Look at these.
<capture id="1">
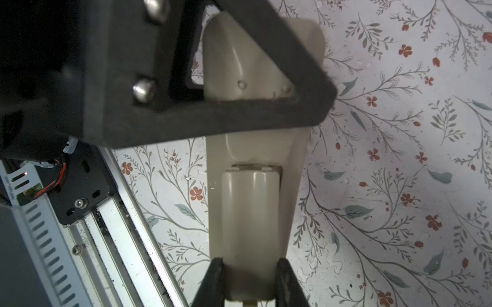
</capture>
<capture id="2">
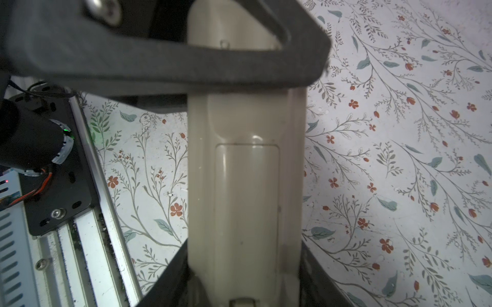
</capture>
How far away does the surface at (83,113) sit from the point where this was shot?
25.8cm
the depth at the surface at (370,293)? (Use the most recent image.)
20.2cm
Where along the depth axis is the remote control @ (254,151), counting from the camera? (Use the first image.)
8.2cm
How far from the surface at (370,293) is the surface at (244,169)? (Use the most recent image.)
25.7cm
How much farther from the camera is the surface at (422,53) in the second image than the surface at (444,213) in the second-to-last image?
11.4cm
